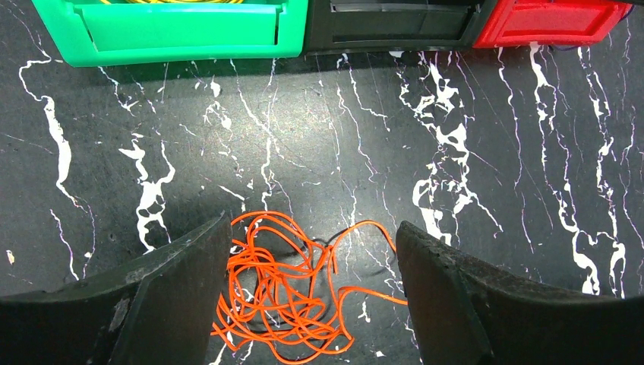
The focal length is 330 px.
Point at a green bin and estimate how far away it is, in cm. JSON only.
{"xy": [117, 33], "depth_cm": 15.4}
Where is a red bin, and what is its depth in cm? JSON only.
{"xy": [546, 22], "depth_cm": 22.5}
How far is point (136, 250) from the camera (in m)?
0.196
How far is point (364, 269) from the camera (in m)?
0.237
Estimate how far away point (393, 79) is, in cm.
23.9
